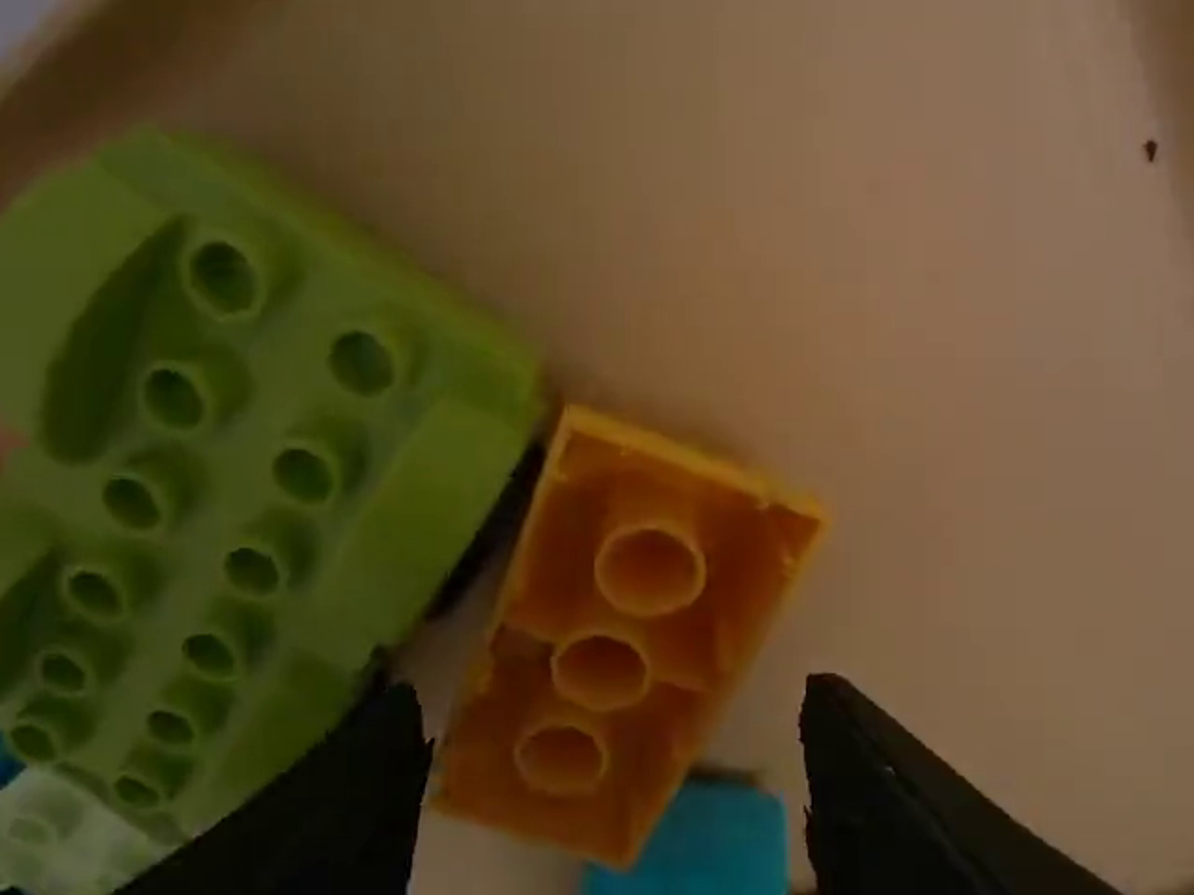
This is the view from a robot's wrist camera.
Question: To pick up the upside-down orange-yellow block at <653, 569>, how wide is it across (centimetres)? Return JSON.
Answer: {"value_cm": 3.1}

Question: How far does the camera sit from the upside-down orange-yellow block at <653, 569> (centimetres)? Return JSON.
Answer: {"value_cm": 8.7}

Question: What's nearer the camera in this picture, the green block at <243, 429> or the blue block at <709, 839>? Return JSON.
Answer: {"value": "green block"}

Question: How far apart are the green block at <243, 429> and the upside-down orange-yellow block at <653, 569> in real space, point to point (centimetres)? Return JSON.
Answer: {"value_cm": 5.0}

